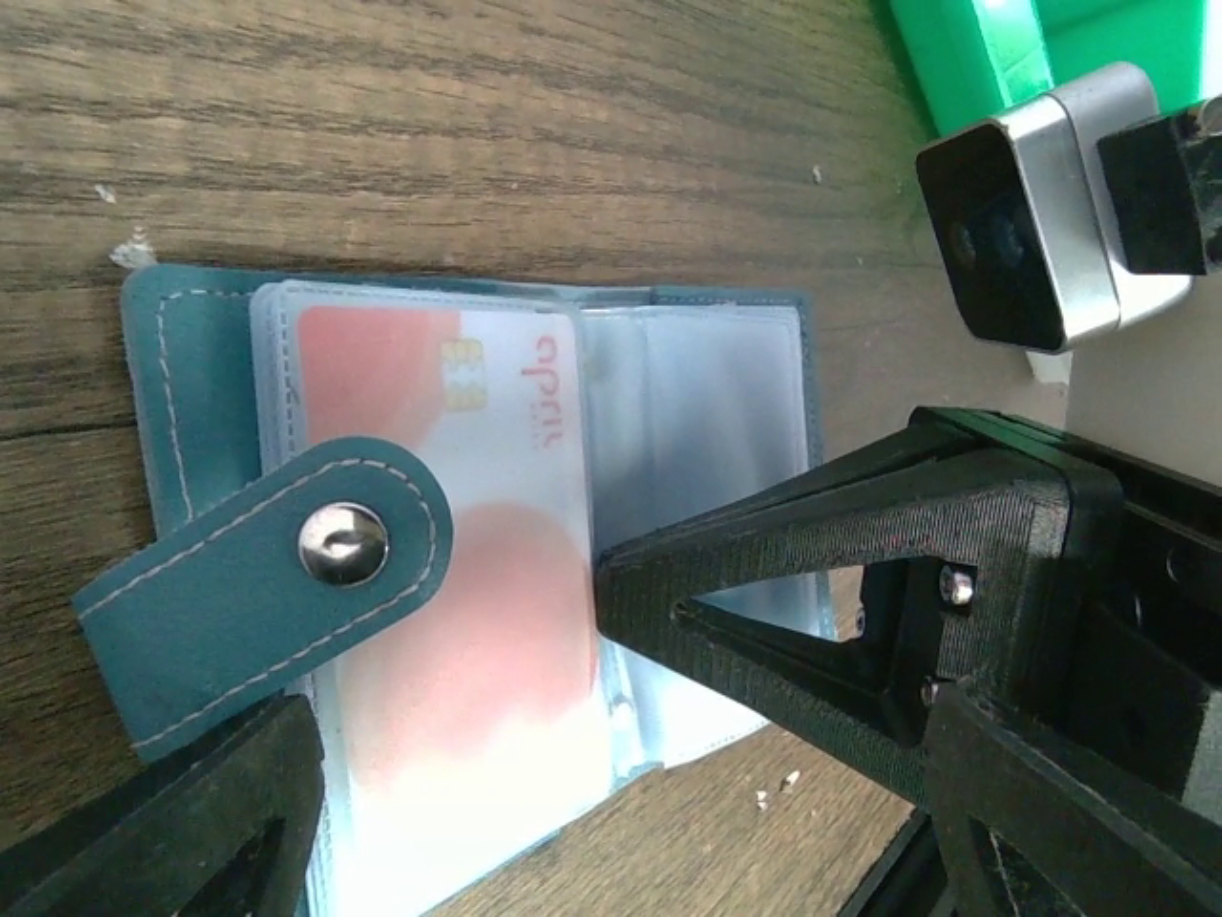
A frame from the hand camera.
<question>how wide would u say the closure strap is
In m, please. Reply in plain English.</question>
<answer>A gripper closing on the closure strap needs an opening of about 0.021 metres.</answer>
<question>How far away does the card holder sit from the point where this was shot? In m, please. Reply in plain English.</question>
<answer>Relative to the camera, the card holder sits at a depth of 0.097 metres.</answer>
<question>real length of the closure strap? In m, please. Reply in plain English.</question>
<answer>In real life, the closure strap is about 0.040 metres long.</answer>
